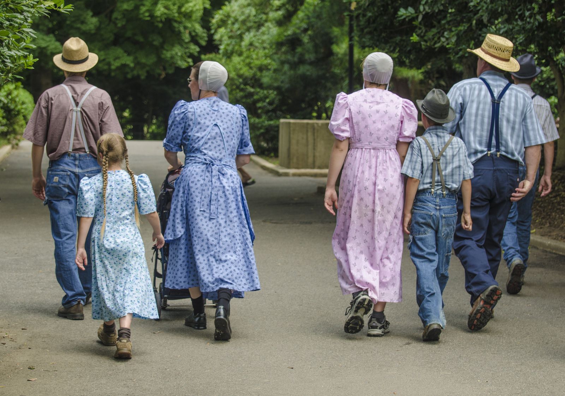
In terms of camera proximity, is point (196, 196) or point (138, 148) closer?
point (196, 196)

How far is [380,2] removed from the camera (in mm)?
24281

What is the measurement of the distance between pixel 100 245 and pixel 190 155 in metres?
1.36

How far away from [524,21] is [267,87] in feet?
88.1

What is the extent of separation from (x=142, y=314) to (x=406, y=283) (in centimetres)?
499

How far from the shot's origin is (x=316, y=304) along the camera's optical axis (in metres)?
13.1

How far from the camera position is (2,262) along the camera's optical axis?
15.8 m

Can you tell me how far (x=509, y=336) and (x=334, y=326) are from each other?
1342 millimetres

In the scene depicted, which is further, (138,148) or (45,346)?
(138,148)

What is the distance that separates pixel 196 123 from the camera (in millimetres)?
11234

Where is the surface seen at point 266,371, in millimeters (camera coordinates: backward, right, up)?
(-9555, -99, -1049)

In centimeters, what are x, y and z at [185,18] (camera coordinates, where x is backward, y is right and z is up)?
(-6937, -422, 788)

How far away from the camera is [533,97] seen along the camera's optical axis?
48.6 feet

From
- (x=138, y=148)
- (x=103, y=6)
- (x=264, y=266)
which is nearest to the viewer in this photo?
(x=264, y=266)

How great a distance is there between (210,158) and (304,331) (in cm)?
143

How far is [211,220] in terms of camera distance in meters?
11.1

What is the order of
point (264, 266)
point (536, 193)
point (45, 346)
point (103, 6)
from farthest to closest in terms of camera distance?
point (103, 6), point (536, 193), point (264, 266), point (45, 346)

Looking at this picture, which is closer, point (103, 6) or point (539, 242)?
point (539, 242)

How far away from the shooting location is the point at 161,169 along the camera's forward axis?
1416 inches

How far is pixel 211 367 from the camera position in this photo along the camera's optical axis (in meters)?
9.66

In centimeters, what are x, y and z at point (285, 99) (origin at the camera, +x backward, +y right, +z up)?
(-4534, 8, 283)

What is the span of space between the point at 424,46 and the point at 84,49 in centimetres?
1145

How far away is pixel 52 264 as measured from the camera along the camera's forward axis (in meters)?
15.7
